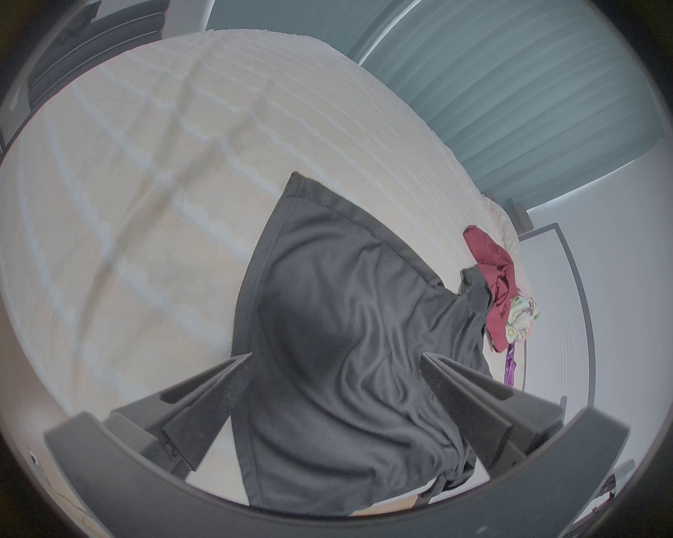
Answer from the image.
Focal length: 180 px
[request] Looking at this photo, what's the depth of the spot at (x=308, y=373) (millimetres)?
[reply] approximately 143mm
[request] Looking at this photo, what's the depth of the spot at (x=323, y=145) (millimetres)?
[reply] approximately 254mm
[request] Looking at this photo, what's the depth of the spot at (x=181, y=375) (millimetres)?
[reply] approximately 99mm
